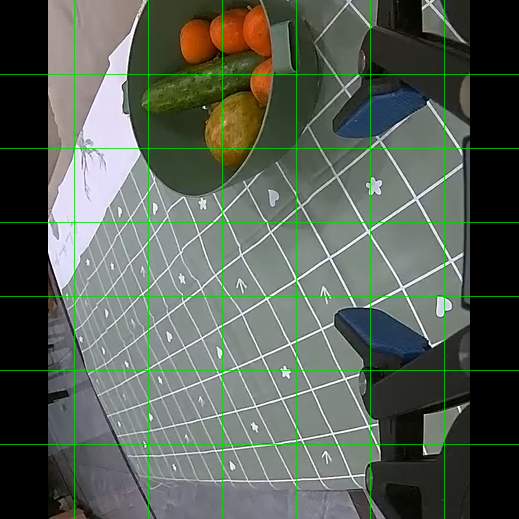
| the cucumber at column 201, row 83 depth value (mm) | 350 |
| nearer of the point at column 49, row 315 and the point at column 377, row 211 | point at column 377, row 211 |
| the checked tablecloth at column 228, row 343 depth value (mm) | 488 |
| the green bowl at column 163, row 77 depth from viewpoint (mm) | 393 |
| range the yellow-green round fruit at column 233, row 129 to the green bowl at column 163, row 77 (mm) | 125 |
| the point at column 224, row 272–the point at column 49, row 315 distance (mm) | 2537 |
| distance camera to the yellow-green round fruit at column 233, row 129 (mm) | 327 |
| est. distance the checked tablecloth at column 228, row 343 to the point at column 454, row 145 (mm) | 325 |
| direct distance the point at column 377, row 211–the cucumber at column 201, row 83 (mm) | 180 |
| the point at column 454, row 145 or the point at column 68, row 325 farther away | point at column 68, row 325 |
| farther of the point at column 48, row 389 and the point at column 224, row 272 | point at column 48, row 389 |
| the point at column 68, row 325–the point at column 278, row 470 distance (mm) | 2180 |
